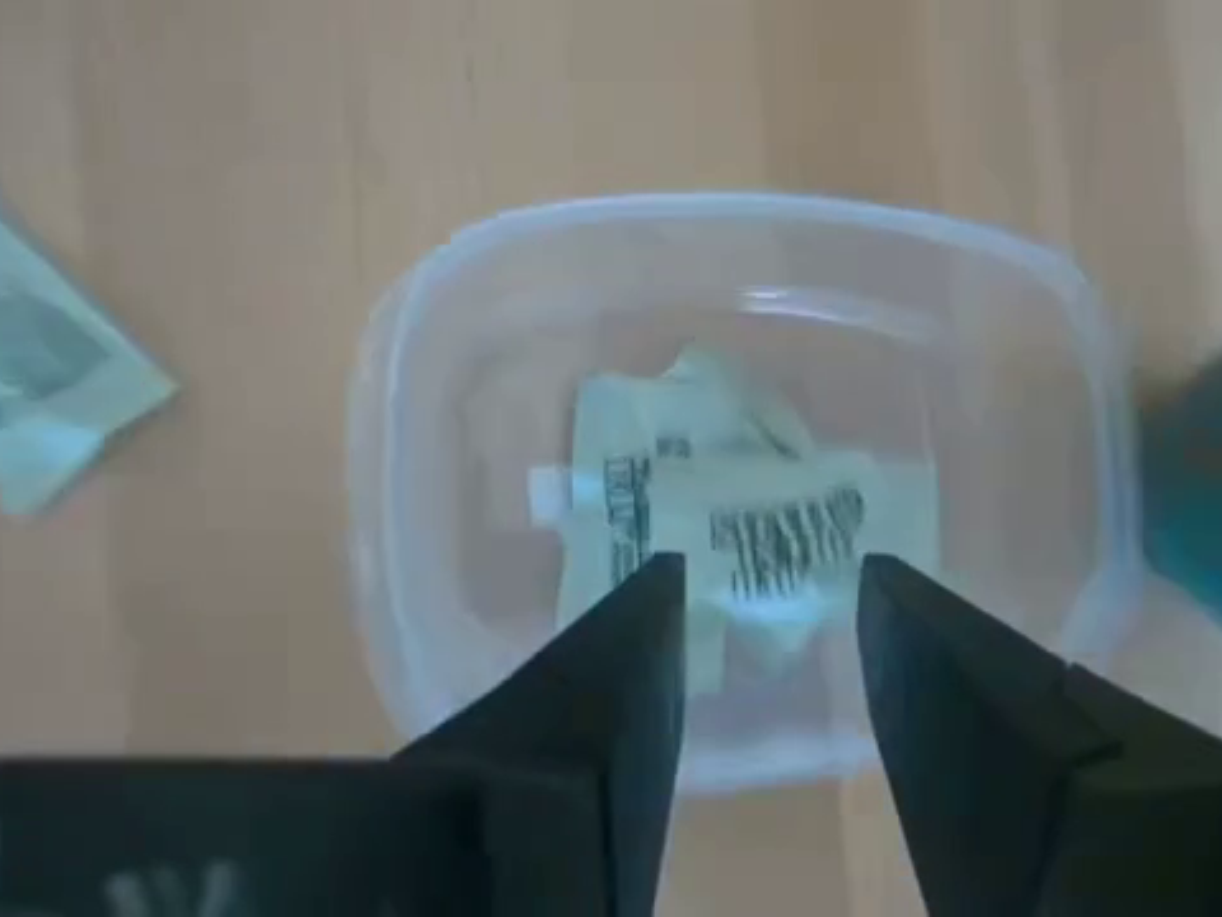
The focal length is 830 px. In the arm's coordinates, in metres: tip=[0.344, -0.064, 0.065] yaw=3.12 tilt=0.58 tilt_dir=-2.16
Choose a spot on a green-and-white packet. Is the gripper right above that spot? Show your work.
Green-and-white packet: at (14, 373)
Where the gripper would land: (630, 582)
Offset right in the picture ≈ -0.111 m
Offset up in the picture ≈ 0.035 m
Picture right, in the arm's axes = (cos(yaw), sin(yaw)) = (cos(3.12), sin(3.12)) = (-1.000, 0.022)
Picture up, in the arm's axes = (-sin(yaw), cos(yaw)) = (-0.022, -1.000)
Move = offset right × picture right + offset up × picture up = -0.111 × (-1.000, 0.022) + 0.035 × (-0.022, -1.000) = (0.110, -0.037) m
Goal = tip + move = (0.344, -0.064) + (0.110, -0.037) = (0.454, -0.101) m
Length of the move = √(0.110² + (-0.037)²) = 0.116 m
Lined up (within 0.02 m)? 0.116 ≥ 0.02, so no
